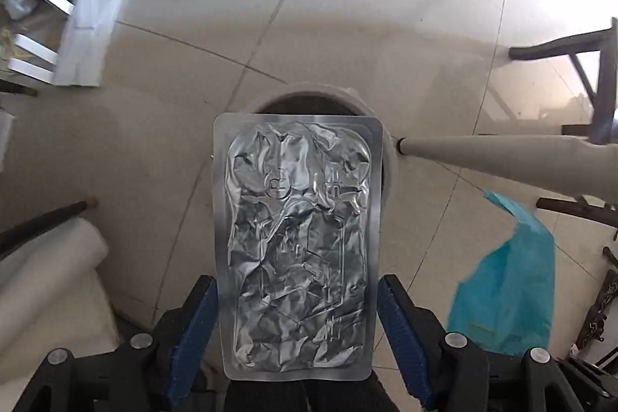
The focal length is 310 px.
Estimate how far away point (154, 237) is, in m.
0.582
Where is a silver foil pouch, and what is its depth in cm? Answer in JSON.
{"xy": [295, 183], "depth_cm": 10.6}
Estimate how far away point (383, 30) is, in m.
0.597
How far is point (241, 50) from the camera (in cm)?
55.6
